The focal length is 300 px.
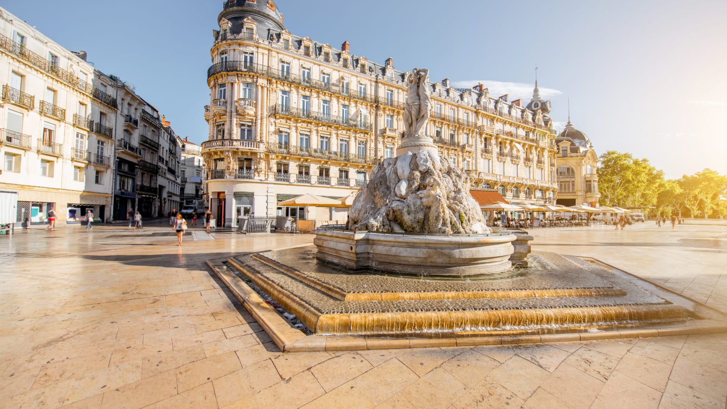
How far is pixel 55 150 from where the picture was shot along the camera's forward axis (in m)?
22.3

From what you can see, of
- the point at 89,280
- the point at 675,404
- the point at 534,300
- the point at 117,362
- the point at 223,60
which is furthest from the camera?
the point at 223,60

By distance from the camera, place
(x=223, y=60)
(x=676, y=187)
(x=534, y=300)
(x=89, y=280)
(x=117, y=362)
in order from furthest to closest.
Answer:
(x=676, y=187), (x=223, y=60), (x=89, y=280), (x=534, y=300), (x=117, y=362)

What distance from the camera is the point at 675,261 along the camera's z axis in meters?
9.75

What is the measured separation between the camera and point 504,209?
24828mm

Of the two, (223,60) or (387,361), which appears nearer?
(387,361)

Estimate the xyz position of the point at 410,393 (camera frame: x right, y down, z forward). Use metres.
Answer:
(0.41, 1.65, 2.58)

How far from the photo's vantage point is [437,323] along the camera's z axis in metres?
3.83

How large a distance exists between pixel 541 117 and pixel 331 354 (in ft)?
175

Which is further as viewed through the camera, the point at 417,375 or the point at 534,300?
the point at 534,300

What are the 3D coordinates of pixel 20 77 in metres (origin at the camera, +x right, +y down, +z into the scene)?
(-23.69, -8.75, 20.42)

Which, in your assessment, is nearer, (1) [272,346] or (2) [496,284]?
(1) [272,346]

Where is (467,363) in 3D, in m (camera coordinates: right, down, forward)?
(1.08, 1.66, 3.09)

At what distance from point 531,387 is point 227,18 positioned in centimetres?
3309

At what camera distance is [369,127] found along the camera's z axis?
99.7 feet

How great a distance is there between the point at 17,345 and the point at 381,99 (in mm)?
31184

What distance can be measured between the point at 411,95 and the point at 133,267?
31.3 ft

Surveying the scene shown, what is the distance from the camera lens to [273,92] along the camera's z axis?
26.2 metres

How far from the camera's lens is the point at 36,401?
239cm

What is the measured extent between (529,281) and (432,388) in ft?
12.6

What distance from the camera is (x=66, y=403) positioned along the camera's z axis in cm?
238

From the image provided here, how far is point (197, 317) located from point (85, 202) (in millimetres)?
29729

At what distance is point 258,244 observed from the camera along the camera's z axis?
13.0 m
